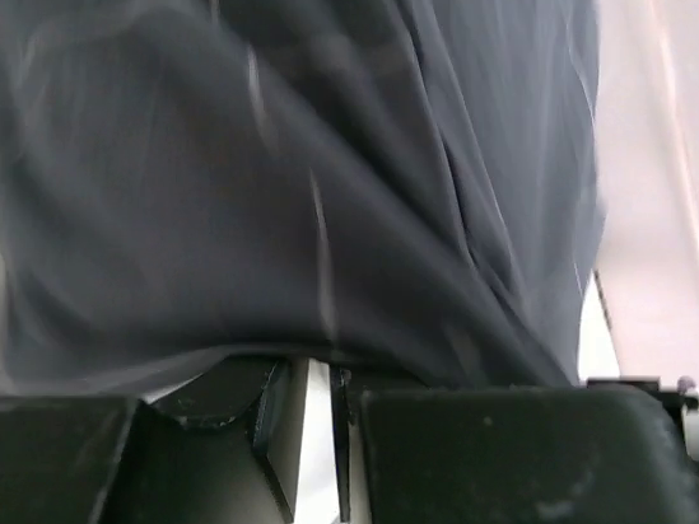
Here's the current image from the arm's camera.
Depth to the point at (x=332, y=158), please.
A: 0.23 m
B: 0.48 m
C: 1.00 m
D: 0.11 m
D

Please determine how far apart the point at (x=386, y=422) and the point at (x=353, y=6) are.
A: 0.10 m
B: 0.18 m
A

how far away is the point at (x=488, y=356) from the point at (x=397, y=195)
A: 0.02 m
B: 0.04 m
B

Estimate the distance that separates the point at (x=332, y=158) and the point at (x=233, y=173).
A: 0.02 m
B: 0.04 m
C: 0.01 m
A

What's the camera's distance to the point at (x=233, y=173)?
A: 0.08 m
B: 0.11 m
B

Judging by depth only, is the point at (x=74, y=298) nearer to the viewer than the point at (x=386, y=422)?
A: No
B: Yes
A

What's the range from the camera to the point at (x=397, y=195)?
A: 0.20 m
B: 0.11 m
B

